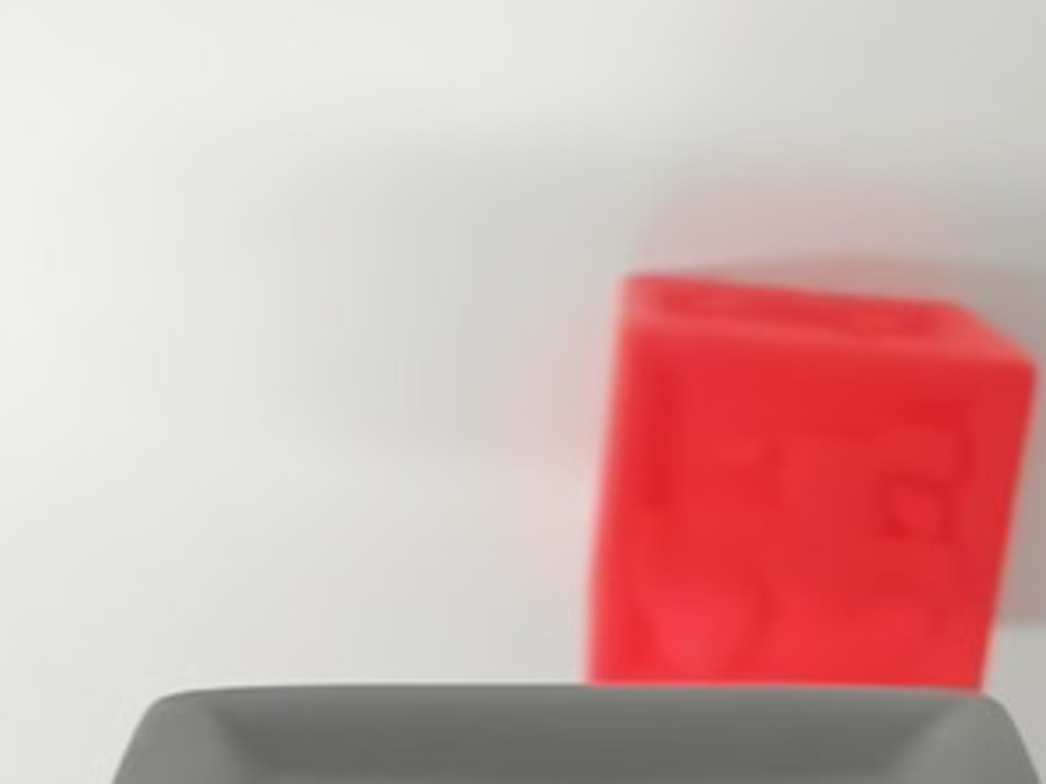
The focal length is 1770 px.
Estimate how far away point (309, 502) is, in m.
0.286
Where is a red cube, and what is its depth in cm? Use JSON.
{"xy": [813, 460], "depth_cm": 23.1}
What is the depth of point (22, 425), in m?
0.283
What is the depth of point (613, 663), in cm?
23.9
